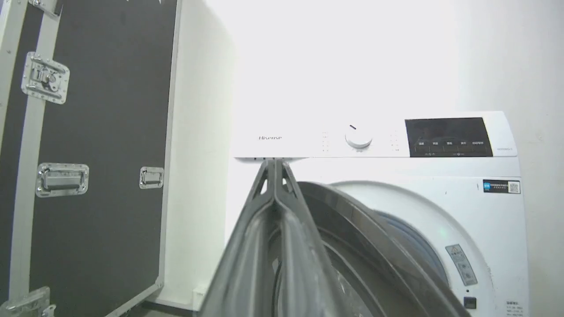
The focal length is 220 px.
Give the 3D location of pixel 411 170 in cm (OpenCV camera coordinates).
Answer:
(25.7, 3.4, 42.0)

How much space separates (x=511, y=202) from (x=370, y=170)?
26.5 centimetres

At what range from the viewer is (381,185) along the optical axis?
1.428 ft

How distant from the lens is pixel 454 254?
406mm

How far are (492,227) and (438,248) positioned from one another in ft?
0.339

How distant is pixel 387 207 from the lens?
436mm

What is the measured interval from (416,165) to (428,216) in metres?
0.106

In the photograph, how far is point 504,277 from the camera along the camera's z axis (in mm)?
371

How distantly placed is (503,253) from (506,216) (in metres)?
0.069

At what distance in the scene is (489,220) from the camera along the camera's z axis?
15.21 inches

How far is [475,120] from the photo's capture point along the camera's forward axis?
0.368 meters

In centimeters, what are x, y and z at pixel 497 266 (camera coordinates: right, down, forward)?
(40.5, 21.2, 37.6)

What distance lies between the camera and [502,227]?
38.0 cm

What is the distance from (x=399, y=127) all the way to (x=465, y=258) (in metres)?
0.286

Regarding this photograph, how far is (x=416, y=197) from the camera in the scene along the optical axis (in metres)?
0.422

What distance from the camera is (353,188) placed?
0.446 metres

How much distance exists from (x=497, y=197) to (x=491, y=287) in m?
0.168

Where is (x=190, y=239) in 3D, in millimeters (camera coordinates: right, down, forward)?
(-340, 329, 809)
